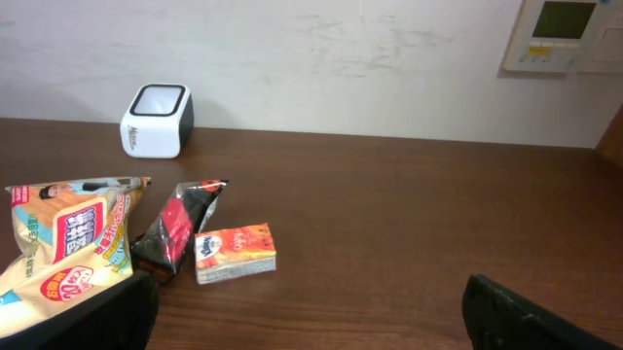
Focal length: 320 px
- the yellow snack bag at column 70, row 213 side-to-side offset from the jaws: 0.24 m left
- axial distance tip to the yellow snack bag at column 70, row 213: 0.19 m
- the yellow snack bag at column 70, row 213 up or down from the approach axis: down
